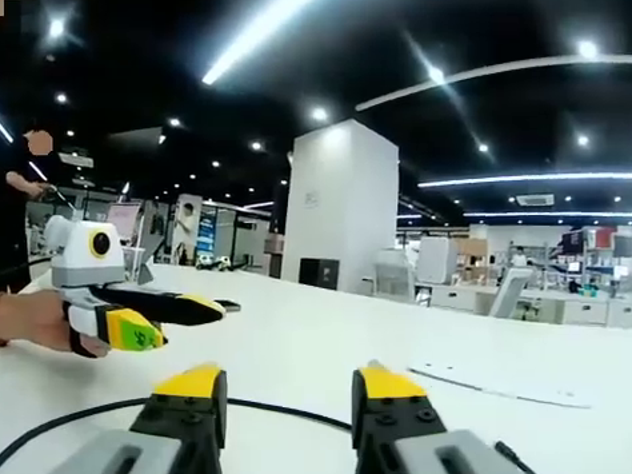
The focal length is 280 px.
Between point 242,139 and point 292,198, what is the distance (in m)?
1.377

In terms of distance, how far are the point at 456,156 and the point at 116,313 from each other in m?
4.674

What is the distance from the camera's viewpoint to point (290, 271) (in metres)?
3.378

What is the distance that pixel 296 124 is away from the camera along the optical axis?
11.813ft

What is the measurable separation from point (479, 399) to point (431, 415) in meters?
0.286

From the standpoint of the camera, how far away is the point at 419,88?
7.862 ft

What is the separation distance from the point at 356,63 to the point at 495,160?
9.662 feet

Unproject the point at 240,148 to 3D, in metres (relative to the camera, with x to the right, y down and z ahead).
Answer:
(-1.207, -1.442, 4.313)

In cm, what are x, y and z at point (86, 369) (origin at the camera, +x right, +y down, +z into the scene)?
(-24.4, 14.7, 20.3)

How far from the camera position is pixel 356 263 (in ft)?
9.853

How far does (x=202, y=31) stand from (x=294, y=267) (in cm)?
277.5

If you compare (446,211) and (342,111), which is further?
(446,211)

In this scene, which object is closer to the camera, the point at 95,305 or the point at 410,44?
the point at 95,305

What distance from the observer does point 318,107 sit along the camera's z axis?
3.188m

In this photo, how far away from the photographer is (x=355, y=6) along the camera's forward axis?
65.45 inches

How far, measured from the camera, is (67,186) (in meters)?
3.977

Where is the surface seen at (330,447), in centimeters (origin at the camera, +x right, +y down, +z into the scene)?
(1.6, 16.9, 18.0)

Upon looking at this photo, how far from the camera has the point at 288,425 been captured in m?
0.209

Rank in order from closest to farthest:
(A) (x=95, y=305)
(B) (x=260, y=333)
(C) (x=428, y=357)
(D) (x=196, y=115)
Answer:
(A) (x=95, y=305), (C) (x=428, y=357), (B) (x=260, y=333), (D) (x=196, y=115)

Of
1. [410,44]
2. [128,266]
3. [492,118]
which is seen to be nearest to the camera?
[128,266]

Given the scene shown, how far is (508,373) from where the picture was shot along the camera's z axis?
316 millimetres

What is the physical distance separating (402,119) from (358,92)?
0.783 metres

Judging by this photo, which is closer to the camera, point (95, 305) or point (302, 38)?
point (95, 305)
